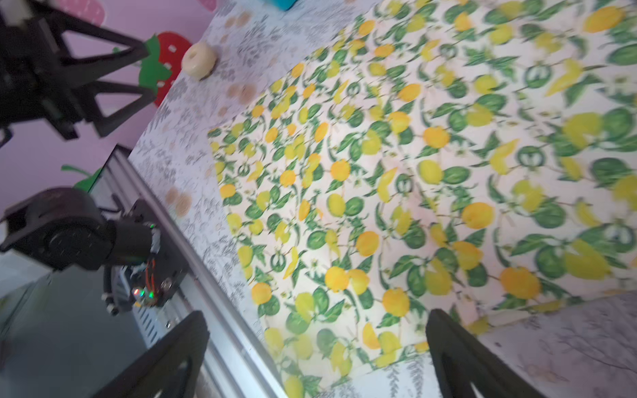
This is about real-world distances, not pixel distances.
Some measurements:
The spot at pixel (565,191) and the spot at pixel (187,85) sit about 23 inches from each other.
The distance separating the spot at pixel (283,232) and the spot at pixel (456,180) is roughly 8 inches.
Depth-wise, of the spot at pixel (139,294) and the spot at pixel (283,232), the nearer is the spot at pixel (283,232).
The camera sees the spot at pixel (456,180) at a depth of 8 inches.
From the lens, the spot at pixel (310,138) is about 12 inches away.
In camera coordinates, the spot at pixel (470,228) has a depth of 8 inches.
